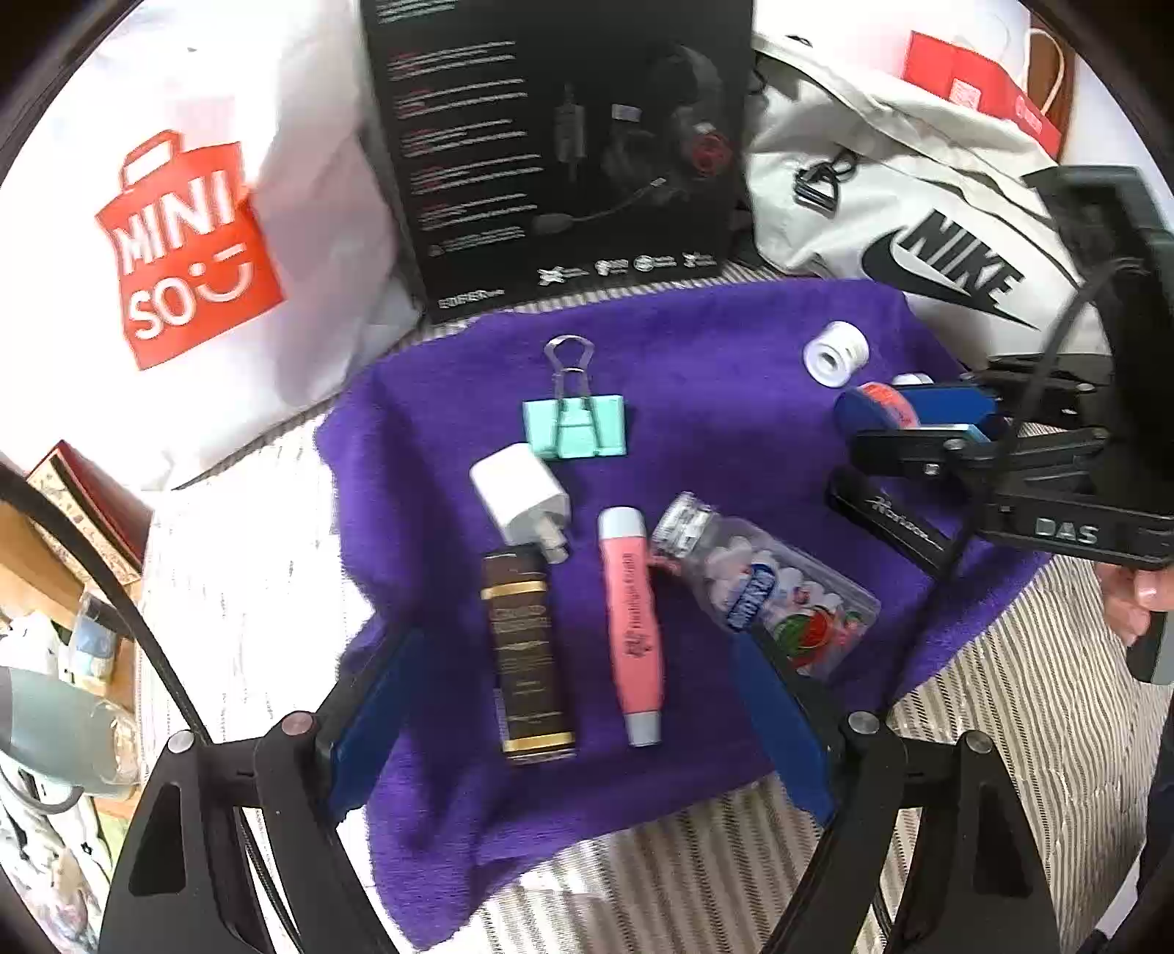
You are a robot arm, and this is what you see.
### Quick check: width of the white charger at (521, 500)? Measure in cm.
3cm, roughly.

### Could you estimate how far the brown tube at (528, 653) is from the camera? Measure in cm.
Approximately 15cm.

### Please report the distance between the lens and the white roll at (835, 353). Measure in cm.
Depth: 21cm.

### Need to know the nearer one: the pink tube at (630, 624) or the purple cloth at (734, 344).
The pink tube, by the look of it.

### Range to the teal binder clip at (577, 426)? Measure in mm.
I'd estimate 194mm.

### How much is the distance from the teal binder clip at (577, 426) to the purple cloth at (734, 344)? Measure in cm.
Around 11cm.

